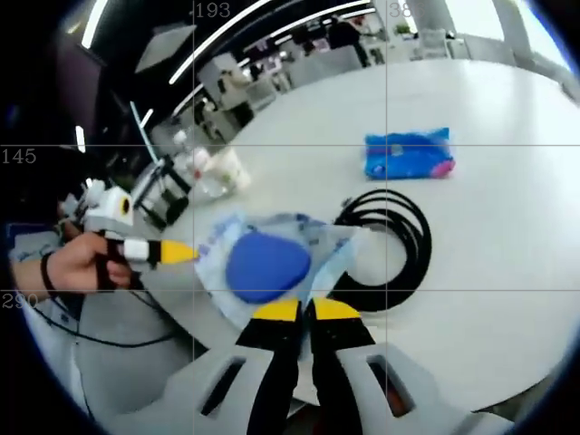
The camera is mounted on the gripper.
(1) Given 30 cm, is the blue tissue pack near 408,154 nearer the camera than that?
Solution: yes
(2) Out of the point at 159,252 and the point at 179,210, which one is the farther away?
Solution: the point at 179,210
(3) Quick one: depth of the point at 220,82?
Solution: 254.7 cm
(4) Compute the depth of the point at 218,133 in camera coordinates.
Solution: 376.9 cm
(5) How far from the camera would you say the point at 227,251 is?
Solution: 22.0 cm
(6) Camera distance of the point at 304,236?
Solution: 18.6 cm
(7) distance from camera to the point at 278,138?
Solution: 49.2 cm
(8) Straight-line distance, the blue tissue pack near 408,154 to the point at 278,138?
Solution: 35.8 cm
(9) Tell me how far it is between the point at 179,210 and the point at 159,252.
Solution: 35.8 cm
